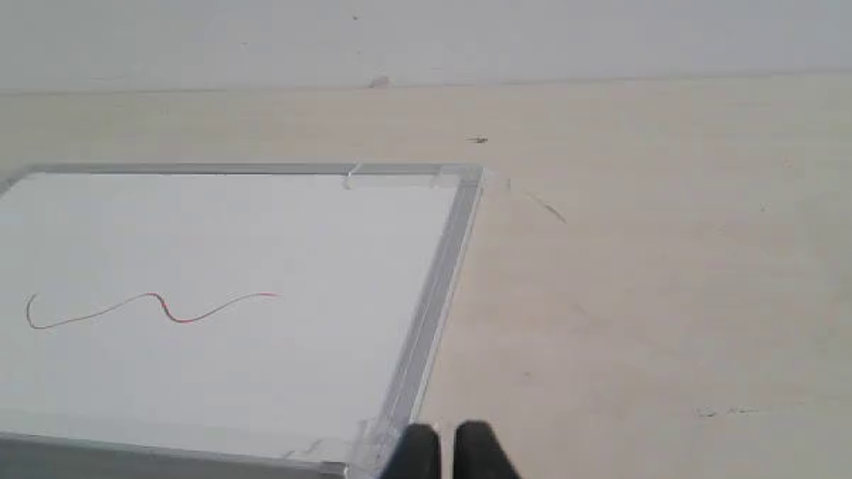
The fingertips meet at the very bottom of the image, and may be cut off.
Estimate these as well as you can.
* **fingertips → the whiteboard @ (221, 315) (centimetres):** 33.2
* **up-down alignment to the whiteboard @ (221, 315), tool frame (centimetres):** down: 9.2
